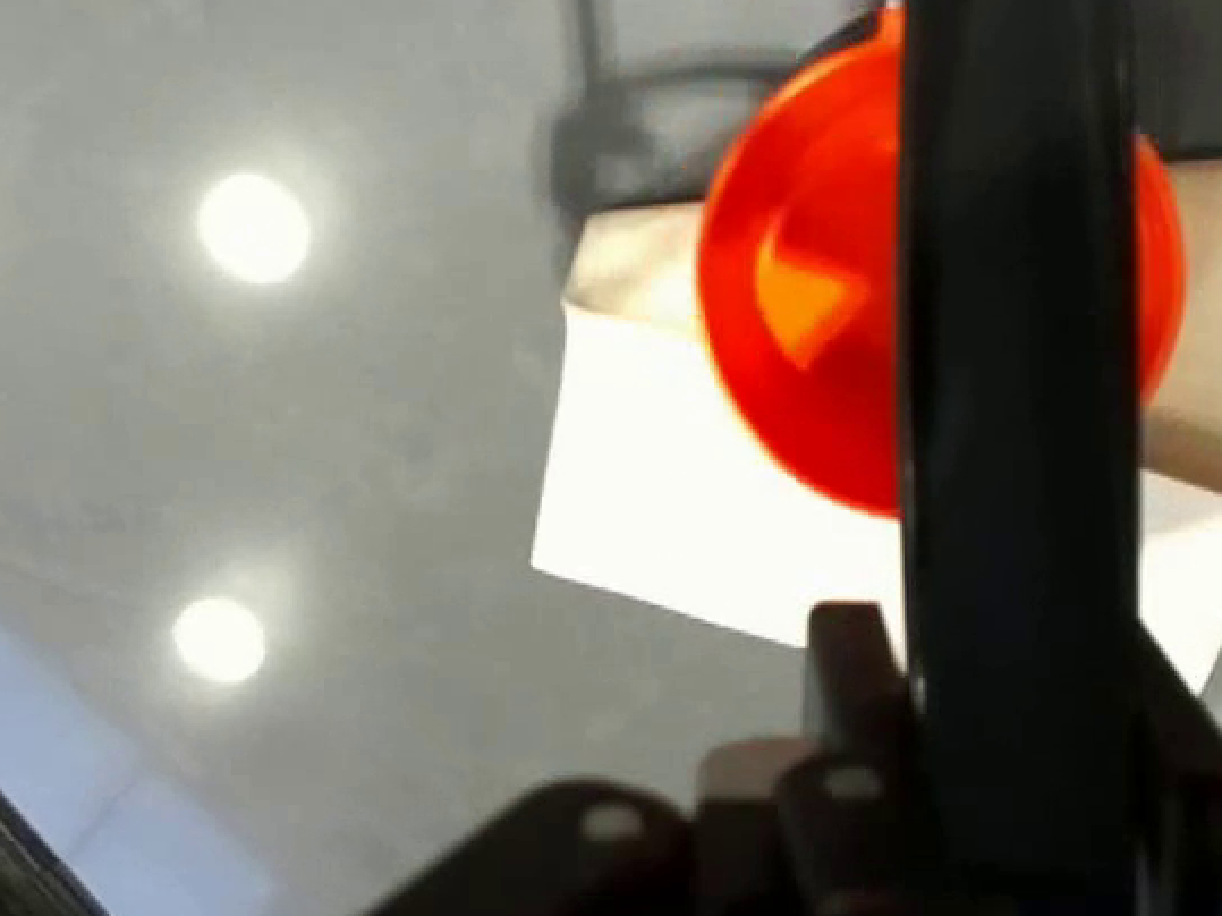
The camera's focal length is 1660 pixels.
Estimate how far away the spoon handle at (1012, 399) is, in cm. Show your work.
Actual size ≈ 1.9 cm
Edge pixels: (904, 401), (1137, 398)
Size in the image = sqrt((1137 - 904)^2 + (401 - 398)^2) = 233 px
Distance from the camera = focal length * actual size / size in the image = 1660 * 1.9 / 233 = 13.5 cm
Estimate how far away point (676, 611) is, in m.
0.421
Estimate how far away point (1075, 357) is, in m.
0.134
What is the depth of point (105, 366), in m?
0.422
